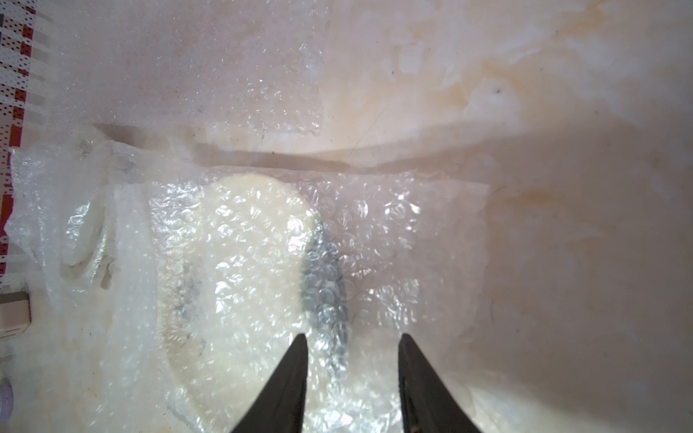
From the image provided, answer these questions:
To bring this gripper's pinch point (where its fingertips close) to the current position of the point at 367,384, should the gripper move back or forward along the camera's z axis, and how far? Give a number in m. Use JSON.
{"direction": "forward", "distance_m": 0.035}

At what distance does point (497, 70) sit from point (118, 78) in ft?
1.218

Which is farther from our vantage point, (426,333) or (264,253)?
(264,253)

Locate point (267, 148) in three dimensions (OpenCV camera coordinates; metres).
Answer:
(-0.057, -0.043, 0.172)

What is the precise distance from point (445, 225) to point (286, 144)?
112 mm

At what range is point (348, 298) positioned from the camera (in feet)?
0.447

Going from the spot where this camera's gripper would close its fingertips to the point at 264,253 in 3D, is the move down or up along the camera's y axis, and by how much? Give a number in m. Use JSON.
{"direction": "up", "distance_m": 0.027}

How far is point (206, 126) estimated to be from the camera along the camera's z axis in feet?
0.658

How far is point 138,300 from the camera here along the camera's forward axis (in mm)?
198

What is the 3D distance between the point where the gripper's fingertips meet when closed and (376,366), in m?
0.045

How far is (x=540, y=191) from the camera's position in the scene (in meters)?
0.109

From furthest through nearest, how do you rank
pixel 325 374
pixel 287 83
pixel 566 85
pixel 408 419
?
pixel 287 83 → pixel 325 374 → pixel 566 85 → pixel 408 419

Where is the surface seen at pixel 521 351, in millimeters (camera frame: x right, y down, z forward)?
(77, 57, 107)

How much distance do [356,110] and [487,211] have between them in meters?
0.091

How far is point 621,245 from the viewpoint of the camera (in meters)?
0.097

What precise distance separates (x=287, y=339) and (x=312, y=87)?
152 mm

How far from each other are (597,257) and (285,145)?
0.171 m

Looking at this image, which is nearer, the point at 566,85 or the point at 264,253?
the point at 566,85

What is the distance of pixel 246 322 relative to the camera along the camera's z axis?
15.2cm

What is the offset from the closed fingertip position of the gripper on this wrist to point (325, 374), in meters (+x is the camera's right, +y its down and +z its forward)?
(-0.013, 0.034, 0.042)

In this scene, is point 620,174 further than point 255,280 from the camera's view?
No

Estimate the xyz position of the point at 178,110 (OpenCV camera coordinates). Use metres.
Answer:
(-0.152, -0.087, 0.218)

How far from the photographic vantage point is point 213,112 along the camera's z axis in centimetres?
19.9

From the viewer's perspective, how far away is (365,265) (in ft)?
0.441

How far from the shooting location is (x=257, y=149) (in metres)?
0.175

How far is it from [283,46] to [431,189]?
0.482ft

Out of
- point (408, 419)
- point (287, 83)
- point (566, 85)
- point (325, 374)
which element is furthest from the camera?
point (287, 83)
